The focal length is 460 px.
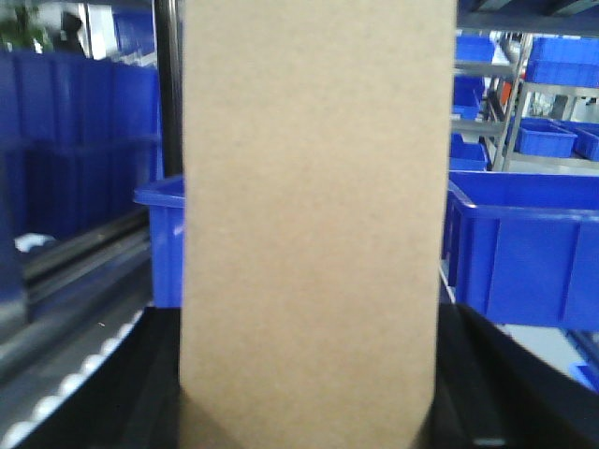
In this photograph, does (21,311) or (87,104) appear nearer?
(21,311)

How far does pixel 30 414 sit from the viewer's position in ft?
1.405

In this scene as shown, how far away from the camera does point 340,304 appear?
8.6 cm

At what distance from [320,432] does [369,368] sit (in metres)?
0.015

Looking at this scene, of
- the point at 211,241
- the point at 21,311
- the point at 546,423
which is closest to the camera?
the point at 546,423

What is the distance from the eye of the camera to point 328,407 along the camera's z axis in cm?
8.8

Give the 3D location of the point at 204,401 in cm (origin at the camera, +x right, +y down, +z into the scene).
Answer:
(-1.8, 3.7, 8.8)

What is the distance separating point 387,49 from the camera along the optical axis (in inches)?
3.18

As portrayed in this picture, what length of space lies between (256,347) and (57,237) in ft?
2.749

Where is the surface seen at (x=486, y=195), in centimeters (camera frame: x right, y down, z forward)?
(34.6, -2.4, 85.9)

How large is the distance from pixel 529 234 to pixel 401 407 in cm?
58.0

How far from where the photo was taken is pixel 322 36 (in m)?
0.081

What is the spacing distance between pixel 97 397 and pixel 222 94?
0.055m

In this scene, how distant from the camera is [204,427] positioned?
89 millimetres

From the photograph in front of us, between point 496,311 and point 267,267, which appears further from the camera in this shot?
point 496,311

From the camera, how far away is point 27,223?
2.694ft

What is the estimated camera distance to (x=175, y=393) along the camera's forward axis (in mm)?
86

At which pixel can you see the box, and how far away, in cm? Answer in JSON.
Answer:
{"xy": [310, 214], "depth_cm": 8.2}
